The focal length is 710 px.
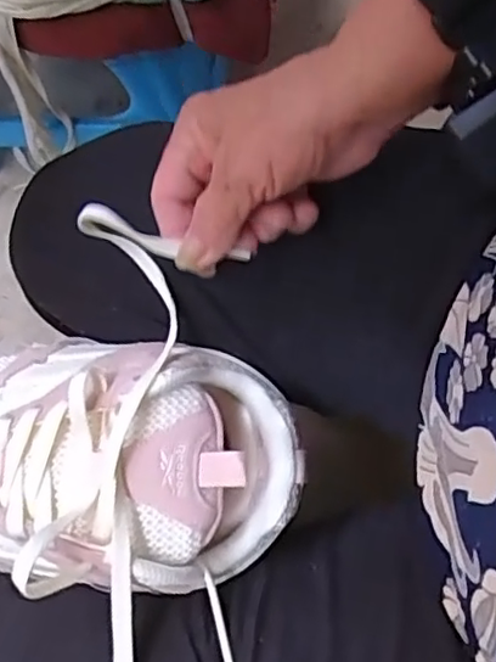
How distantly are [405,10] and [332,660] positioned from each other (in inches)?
11.04

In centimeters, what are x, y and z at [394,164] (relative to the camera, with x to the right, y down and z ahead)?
(6.9, -7.9, 32.9)

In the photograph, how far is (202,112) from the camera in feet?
0.98

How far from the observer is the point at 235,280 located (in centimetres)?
35.5

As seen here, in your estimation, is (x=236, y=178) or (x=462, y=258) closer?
(x=236, y=178)

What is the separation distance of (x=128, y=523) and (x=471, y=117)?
0.747ft

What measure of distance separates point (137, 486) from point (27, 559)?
5.3 cm

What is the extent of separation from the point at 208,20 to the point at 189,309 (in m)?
0.26

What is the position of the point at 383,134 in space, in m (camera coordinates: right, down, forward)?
(0.057, -0.083, 0.291)

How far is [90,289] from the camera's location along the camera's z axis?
38.3 centimetres

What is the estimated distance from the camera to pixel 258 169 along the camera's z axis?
0.915ft

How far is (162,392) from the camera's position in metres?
0.34

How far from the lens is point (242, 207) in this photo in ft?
0.96

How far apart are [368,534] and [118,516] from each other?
0.447 feet

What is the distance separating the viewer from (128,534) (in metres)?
0.33

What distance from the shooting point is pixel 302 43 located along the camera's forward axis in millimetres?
804

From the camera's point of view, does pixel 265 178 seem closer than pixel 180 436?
Yes

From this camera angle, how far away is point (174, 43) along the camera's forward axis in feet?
1.71

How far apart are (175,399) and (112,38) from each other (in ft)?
0.97

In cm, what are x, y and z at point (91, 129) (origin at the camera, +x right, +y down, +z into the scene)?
(-14.7, -19.1, 65.4)

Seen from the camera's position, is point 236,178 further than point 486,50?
Yes

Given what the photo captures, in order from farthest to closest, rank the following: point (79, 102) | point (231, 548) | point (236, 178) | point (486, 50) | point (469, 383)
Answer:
point (79, 102) → point (231, 548) → point (469, 383) → point (236, 178) → point (486, 50)

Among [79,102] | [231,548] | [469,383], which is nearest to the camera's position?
[469,383]
